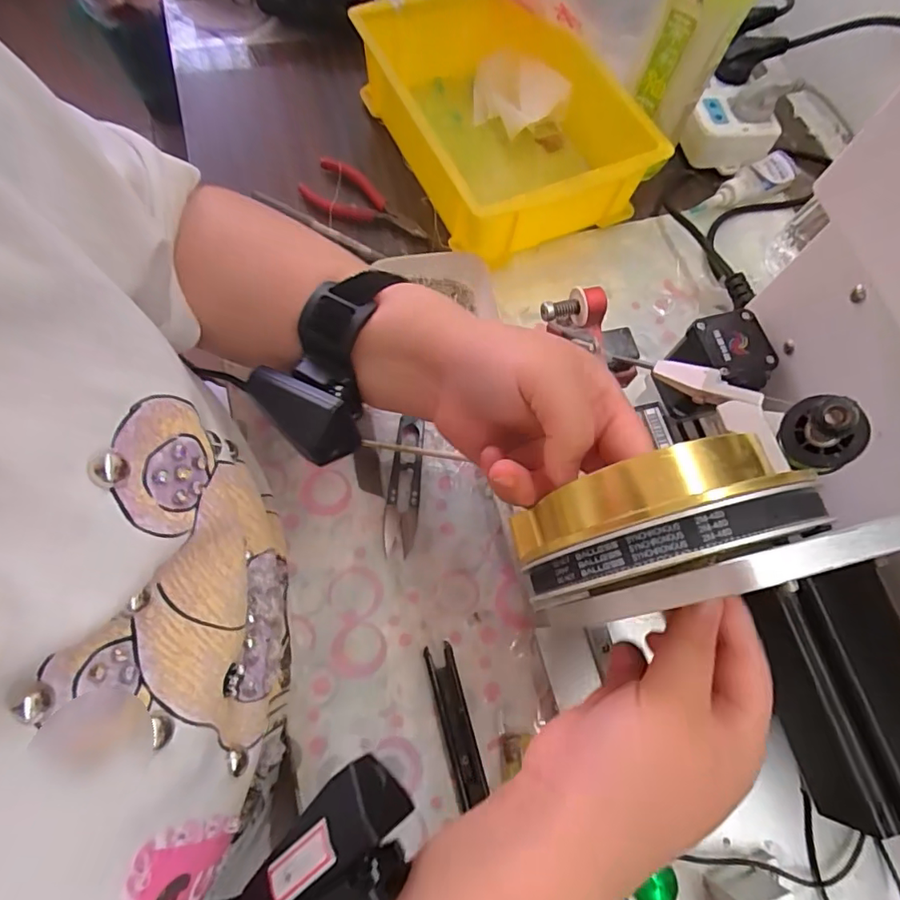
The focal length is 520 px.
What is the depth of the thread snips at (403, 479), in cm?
37.0
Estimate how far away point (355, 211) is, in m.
0.447
